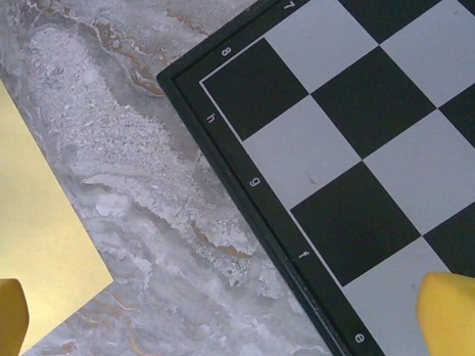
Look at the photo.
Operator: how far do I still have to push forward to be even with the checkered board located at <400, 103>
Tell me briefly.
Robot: The checkered board located at <400, 103>: 102 mm.
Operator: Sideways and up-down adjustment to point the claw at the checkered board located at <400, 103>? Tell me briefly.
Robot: Go 83 mm right and 12 mm up.
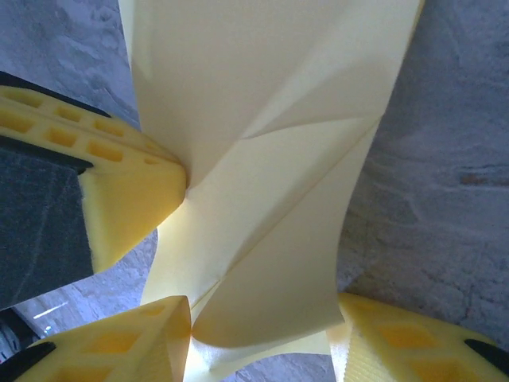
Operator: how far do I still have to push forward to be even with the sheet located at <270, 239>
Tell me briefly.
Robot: The sheet located at <270, 239>: 11 mm.
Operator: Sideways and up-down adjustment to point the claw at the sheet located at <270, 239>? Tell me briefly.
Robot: Go 4 mm right and 17 mm up.
